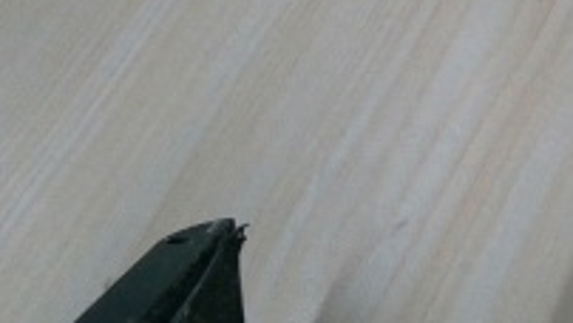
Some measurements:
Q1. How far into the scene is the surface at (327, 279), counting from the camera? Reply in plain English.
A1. I'd estimate 4.9 inches.

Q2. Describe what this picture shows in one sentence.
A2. A dark, pointed gripper tip reaches in from the bottom edge over a pale, streaked wood-look surface with nothing else clearly on it.

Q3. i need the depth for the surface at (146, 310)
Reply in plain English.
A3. About 2.8 inches from the camera.

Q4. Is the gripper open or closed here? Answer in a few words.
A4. It can't be told for sure.

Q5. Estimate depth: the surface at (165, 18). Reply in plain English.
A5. Estimated at 6.6 inches.

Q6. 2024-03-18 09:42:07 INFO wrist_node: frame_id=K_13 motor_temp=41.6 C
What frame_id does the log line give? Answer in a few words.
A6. K_13

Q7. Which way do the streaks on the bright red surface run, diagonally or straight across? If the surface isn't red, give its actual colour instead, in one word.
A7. Beige

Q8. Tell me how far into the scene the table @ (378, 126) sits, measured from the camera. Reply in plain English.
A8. Looks like 5.4 inches.

